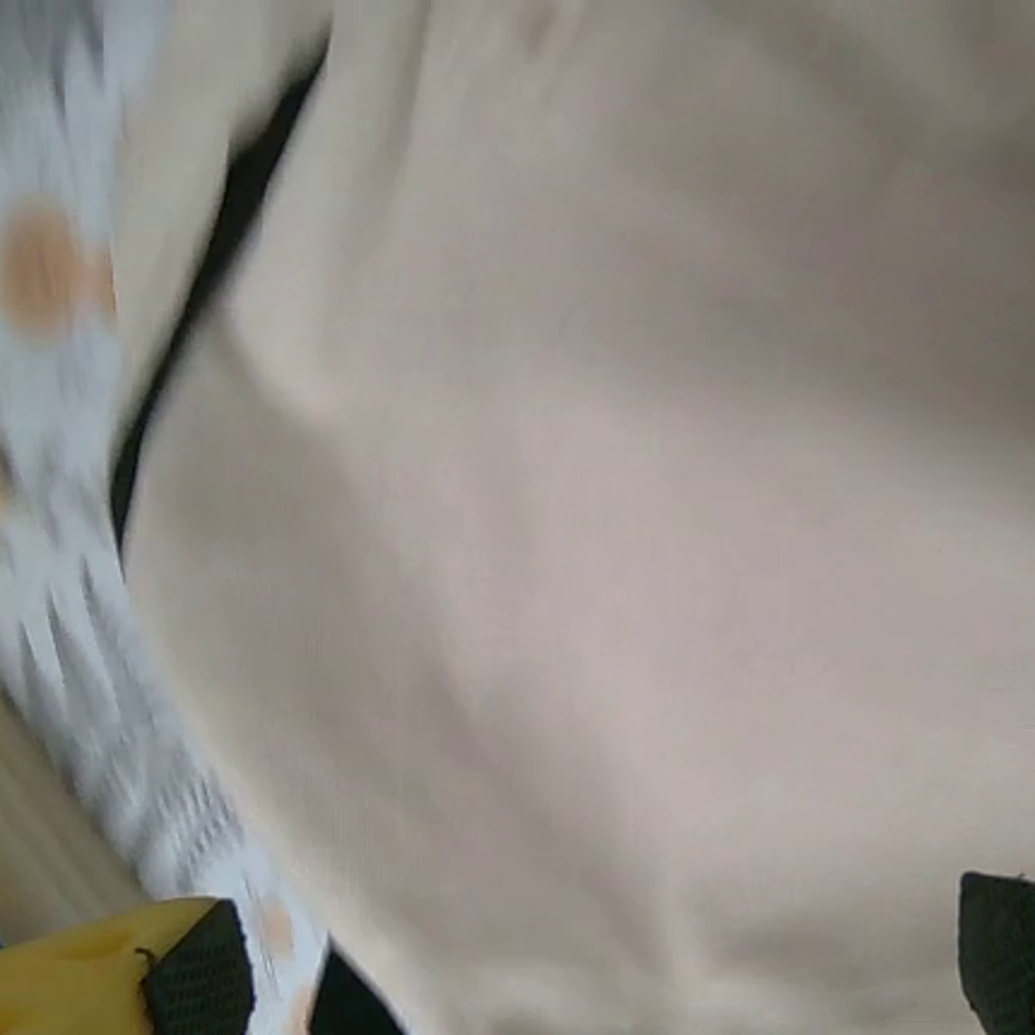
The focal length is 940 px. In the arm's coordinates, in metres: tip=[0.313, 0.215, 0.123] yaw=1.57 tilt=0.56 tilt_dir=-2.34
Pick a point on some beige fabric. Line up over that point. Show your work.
Beige fabric: at (788, 482)
Spot straight below the gripper: (827, 718)
Error right in the picture ≈ -0.005 m
Error up in the picture ≈ 0.048 m
Picture right, in the arm's axes = (cos(yaw), sin(yaw)) = (cos(1.57), sin(1.57)) = (0.001, 1.000)
Picture up, in the arm's axes = (-sin(yaw), cos(yaw)) = (-1.000, 0.001)
Move = error right * picture right + error up * picture up = -0.005 * (0.001, 1.000) + 0.048 * (-1.000, 0.001) = (-0.048, -0.005) m
New position = tip + move = (0.313, 0.215) + (-0.048, -0.005) = (0.265, 0.210) m
Length of the move = sqrt((-0.048)^2 + (-0.005)^2) = 0.048 m
Lined up to begin with (within 0.02 m)? 0.048 >= 0.02, so no
